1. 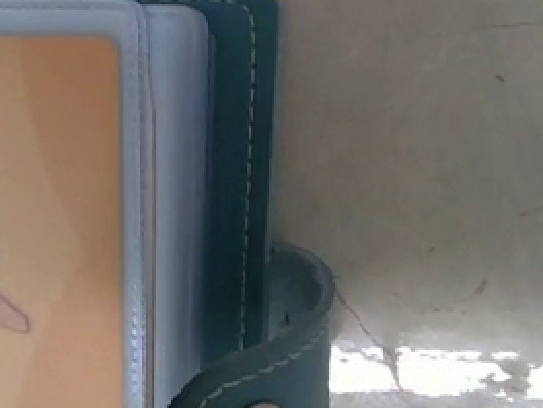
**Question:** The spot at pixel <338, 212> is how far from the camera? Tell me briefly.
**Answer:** 135 mm.

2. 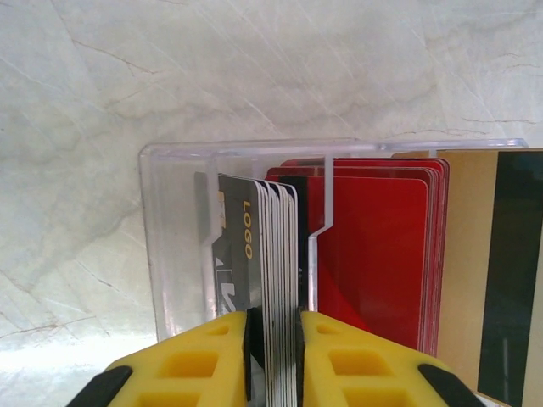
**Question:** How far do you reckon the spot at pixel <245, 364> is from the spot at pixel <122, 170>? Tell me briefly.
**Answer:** Straight line: 84 mm.

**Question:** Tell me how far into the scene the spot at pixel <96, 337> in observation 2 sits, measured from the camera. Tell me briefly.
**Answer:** Roughly 129 mm.

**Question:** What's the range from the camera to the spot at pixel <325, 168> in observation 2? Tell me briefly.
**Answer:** I'd say 102 mm.

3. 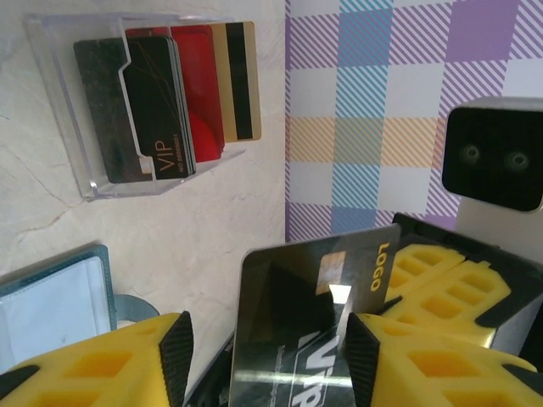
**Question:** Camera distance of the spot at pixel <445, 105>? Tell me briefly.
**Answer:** Approximately 558 mm.

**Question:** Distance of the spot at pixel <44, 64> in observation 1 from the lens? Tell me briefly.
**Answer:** Estimated at 125 mm.

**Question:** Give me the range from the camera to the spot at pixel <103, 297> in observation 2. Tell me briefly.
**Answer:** It's roughly 128 mm from the lens.

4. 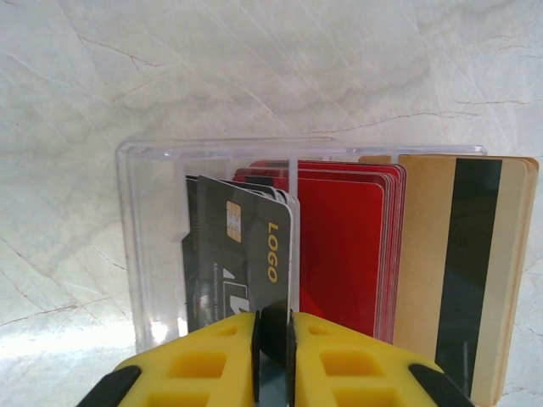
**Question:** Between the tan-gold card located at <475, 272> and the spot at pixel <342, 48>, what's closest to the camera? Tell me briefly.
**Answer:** Pretty sure it's the tan-gold card located at <475, 272>.

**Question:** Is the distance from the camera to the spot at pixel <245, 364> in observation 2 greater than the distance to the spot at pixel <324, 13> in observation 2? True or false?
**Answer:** False

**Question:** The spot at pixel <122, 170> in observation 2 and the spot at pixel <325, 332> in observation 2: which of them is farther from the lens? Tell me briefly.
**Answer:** That's the spot at pixel <122, 170> in observation 2.

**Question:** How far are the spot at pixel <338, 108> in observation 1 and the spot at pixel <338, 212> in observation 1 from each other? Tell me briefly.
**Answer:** About 17 mm, straight-line.

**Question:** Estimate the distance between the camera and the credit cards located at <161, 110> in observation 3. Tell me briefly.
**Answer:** It's 201 mm away.

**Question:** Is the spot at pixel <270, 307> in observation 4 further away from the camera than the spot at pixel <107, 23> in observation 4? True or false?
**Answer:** False

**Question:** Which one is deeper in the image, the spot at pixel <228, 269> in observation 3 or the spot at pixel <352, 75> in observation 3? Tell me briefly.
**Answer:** The spot at pixel <352, 75> in observation 3.

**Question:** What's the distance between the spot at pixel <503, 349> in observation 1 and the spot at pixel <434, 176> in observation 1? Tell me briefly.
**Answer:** Somewhere around 30 mm.

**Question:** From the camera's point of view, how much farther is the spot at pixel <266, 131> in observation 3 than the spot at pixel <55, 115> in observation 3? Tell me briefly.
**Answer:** I'd say 319 mm.

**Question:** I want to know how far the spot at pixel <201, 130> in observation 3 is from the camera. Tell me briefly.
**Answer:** 231 mm, roughly.

